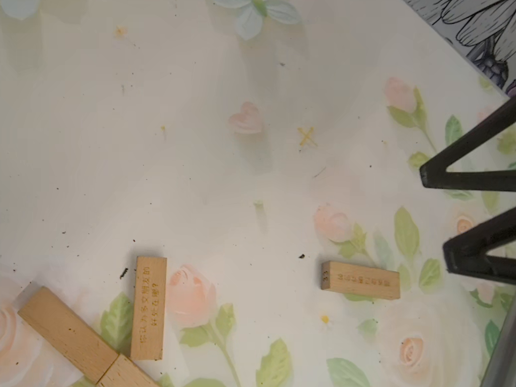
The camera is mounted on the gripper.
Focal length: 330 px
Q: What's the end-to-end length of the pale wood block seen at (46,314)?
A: 0.075 m end to end.
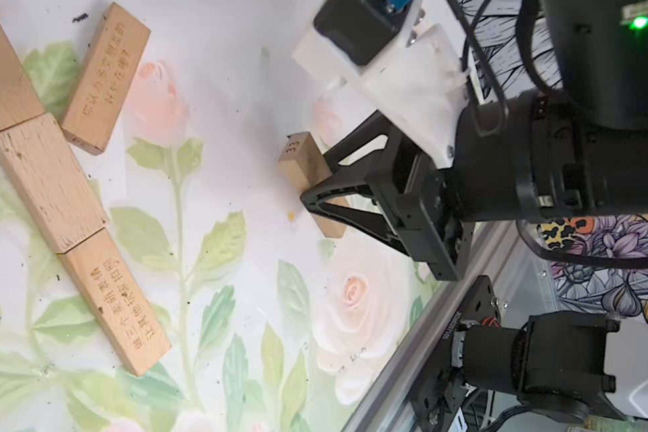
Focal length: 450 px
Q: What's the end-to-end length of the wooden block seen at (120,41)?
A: 0.077 m end to end.
